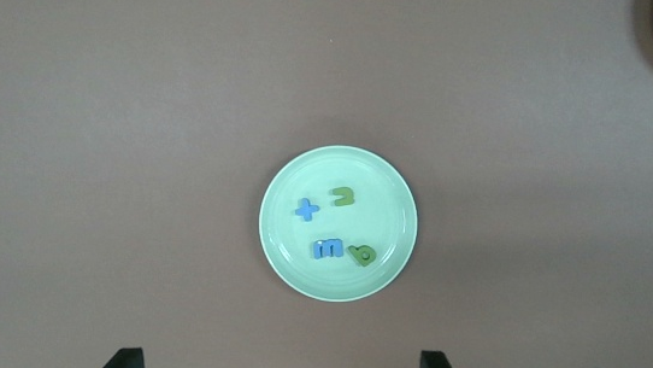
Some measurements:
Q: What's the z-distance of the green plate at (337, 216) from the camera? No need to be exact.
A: 24 in.
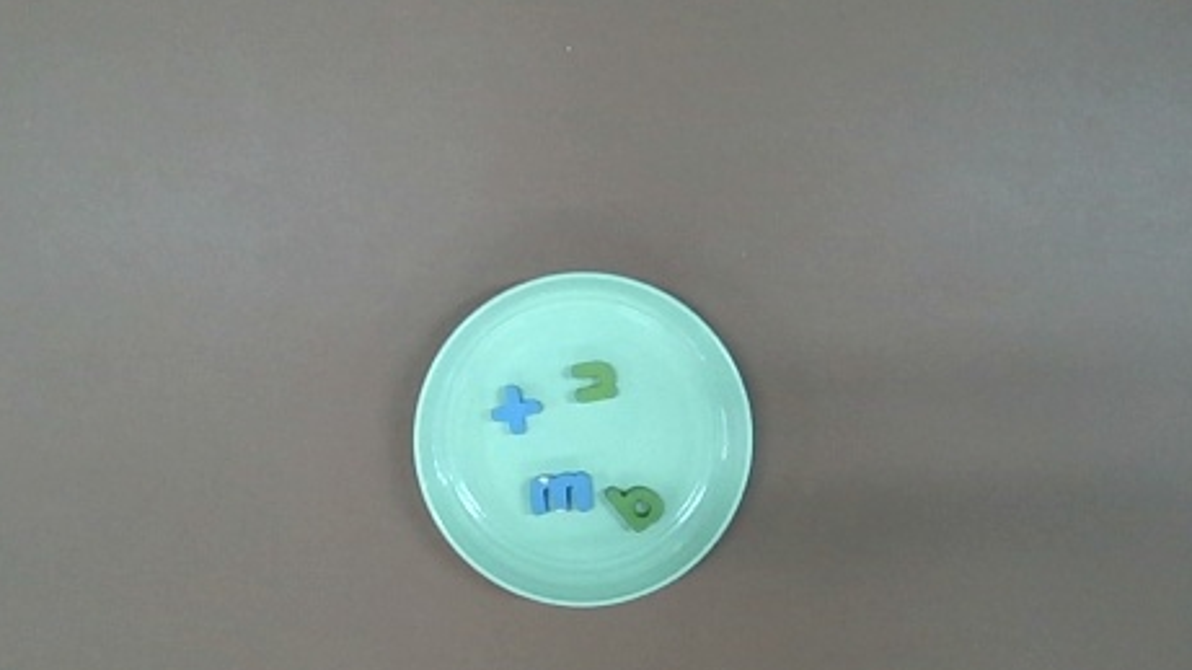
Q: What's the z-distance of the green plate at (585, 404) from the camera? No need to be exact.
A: 24 in.
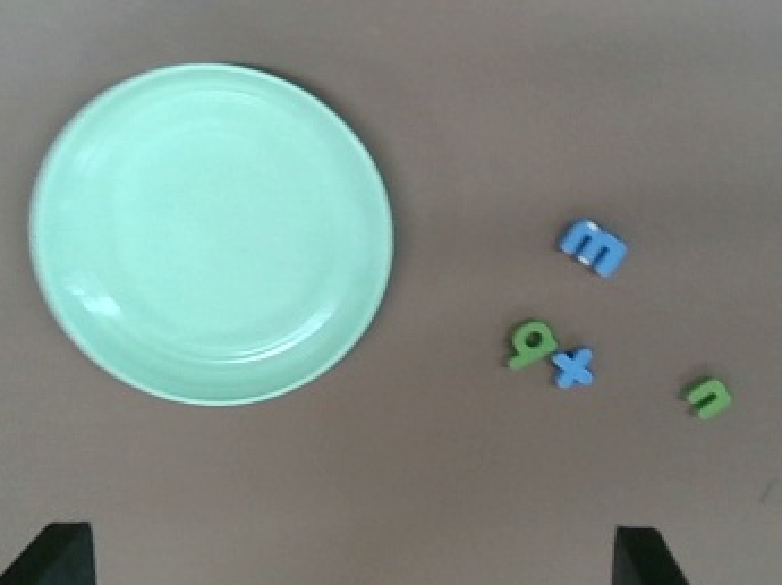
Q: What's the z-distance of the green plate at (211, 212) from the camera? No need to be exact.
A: 20 in.
